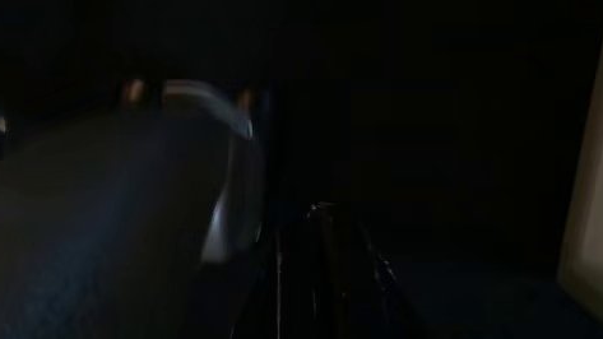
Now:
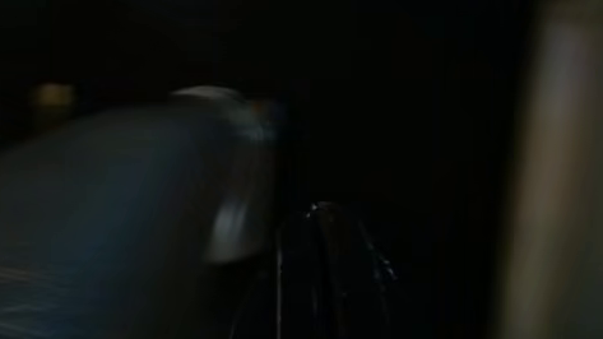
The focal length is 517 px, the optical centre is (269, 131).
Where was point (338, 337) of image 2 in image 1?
on the gripper
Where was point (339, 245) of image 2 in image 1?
on the gripper
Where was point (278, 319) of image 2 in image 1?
on the gripper
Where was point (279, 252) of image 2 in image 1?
on the gripper
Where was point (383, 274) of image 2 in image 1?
on the gripper
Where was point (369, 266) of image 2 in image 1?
on the gripper
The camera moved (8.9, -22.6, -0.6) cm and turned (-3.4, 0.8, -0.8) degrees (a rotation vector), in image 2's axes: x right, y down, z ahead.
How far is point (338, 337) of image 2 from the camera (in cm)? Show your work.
Match in image 1: it moves with the camera, so can't triangulate
Depth ≈ 6.9 cm
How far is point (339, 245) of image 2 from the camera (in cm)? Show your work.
Match in image 1: it moves with the camera, so can't triangulate
Depth ≈ 8.5 cm
